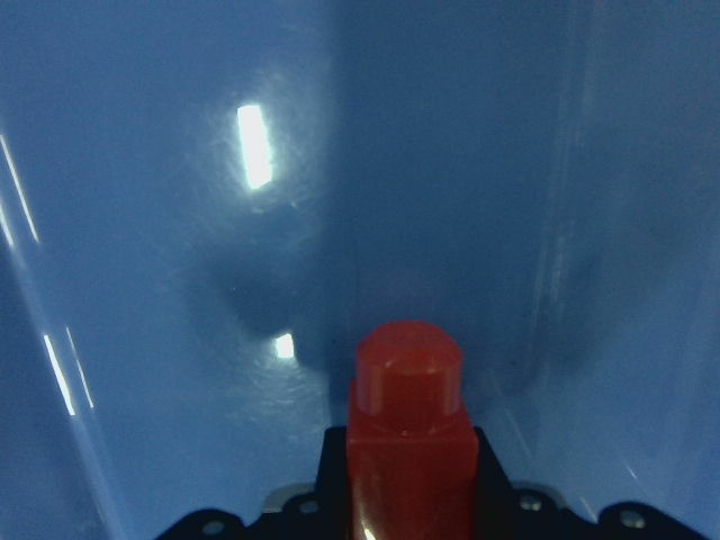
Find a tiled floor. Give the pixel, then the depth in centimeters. I can't see the tiled floor here.
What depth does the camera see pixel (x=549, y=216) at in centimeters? ~13.4 cm
